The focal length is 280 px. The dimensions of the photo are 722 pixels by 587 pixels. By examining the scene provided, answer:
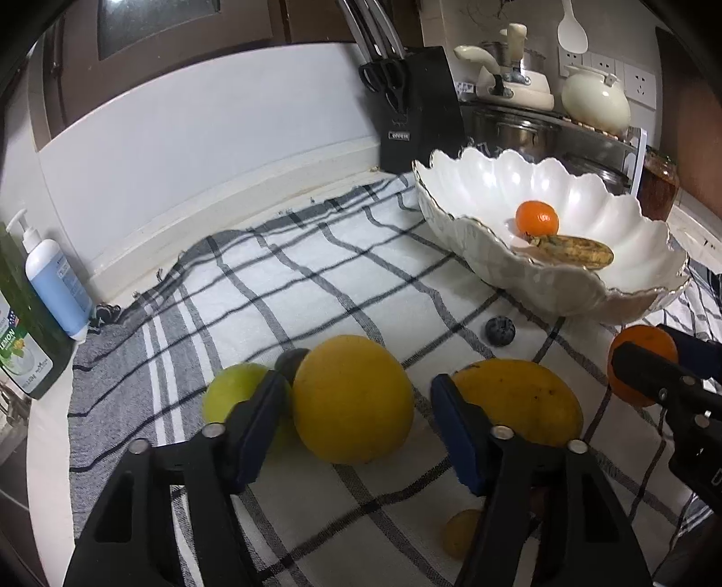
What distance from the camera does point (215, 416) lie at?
0.108 m

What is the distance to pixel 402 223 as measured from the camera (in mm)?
291

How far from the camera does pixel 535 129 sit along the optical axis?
36.8 cm

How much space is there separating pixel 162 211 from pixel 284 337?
279 millimetres

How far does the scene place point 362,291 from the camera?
0.216 meters

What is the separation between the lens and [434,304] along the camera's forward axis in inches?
7.77

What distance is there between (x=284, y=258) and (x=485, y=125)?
485 mm

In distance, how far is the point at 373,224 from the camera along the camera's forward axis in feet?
0.967

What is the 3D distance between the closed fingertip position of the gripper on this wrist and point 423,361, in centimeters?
5.2

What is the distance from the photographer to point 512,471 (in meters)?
0.057

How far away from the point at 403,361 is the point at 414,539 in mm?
104

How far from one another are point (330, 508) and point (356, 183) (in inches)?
16.51

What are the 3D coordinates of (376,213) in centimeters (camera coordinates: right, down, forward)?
(2.1, -10.9, 31.1)

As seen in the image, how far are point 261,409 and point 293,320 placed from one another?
11.8 cm

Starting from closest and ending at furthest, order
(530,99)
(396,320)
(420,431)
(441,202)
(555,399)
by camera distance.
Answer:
(555,399), (420,431), (396,320), (441,202), (530,99)

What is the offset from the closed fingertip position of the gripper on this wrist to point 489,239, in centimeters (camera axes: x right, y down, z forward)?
(7.1, -7.1, 0.4)

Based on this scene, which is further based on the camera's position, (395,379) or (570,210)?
(570,210)

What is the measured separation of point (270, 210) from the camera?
0.372 m

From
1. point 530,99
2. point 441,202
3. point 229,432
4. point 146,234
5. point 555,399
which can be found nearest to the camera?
point 229,432

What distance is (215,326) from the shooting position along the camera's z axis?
208 mm

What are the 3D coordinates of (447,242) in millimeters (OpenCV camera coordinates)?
(69, -50, 204)

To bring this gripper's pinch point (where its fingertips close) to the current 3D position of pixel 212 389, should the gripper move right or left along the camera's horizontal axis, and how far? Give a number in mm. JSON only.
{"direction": "left", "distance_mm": 68}

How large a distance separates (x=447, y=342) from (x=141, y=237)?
384 mm

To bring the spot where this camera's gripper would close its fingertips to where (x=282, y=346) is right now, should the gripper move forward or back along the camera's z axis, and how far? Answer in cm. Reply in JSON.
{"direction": "forward", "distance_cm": 5.6}

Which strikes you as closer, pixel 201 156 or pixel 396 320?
pixel 396 320

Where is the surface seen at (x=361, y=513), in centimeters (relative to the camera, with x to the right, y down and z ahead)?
(0.1, 9.6, 10.3)

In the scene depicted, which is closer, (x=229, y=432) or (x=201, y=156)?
(x=229, y=432)
